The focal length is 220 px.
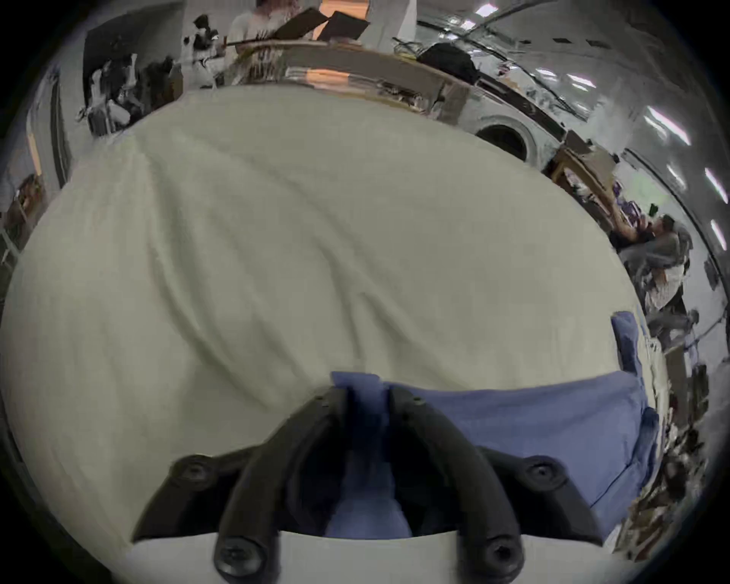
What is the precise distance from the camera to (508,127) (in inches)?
28.03

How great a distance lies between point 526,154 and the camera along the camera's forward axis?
794 mm
